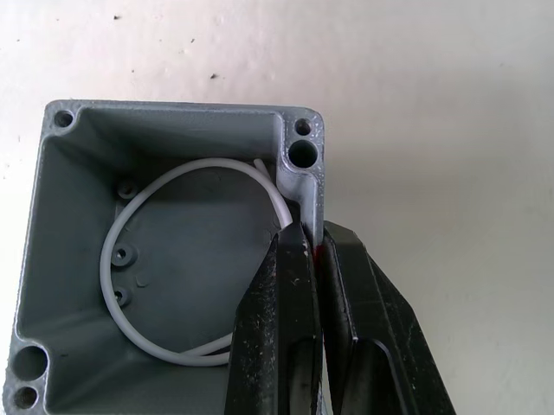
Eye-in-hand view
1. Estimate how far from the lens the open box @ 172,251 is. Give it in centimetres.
Around 11.4 centimetres
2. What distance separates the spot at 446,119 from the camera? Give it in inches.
Around 5.2 inches
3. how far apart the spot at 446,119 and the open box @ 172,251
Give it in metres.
Around 0.113 metres
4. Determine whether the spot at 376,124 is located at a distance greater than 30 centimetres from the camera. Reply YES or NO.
NO
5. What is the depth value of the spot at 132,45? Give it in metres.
Around 0.135 metres
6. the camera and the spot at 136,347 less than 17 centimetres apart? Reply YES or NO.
YES
